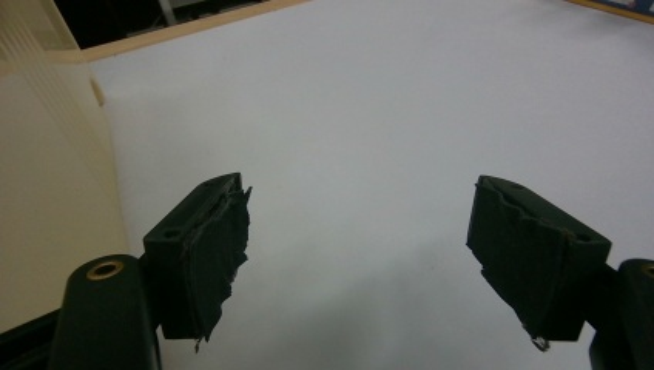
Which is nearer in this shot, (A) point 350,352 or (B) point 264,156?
(A) point 350,352

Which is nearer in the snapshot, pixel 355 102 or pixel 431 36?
pixel 355 102

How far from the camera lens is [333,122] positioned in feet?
0.91

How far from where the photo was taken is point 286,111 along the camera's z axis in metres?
0.29

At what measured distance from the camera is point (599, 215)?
0.20m

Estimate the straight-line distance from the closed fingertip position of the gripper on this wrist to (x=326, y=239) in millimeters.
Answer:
92

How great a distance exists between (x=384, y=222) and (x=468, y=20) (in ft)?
1.04

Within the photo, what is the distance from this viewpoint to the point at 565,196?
213mm

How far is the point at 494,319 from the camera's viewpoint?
0.16 m

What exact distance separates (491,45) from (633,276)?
351 mm

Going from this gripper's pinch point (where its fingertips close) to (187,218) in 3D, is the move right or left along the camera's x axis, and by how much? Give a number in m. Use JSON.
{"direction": "left", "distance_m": 0.041}

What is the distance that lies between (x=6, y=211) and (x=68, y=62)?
163 millimetres

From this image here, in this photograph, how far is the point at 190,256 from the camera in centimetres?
6.7

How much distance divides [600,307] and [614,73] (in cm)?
33.8

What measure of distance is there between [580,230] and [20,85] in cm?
21.0

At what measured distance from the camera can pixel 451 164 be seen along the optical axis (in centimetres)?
23.8

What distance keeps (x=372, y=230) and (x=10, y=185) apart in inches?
6.57

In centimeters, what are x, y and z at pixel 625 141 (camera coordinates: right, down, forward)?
(21.9, -3.2, 24.3)

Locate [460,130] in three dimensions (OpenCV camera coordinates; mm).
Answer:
(104, -43, 262)

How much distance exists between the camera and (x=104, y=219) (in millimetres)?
187

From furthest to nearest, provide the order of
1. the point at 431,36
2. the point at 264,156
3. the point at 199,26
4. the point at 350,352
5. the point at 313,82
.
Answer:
the point at 199,26, the point at 431,36, the point at 313,82, the point at 264,156, the point at 350,352

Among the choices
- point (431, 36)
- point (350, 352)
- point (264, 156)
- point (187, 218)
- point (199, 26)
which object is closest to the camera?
point (187, 218)

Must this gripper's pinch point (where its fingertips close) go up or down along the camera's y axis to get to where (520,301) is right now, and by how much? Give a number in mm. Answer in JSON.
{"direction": "down", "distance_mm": 21}

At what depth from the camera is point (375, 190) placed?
0.738 ft

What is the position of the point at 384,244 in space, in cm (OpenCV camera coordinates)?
(3.4, 3.5, 19.7)

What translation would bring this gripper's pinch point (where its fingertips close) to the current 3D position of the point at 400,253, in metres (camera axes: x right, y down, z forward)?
(0.032, 0.032, 0.078)

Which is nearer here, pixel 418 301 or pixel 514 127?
pixel 418 301
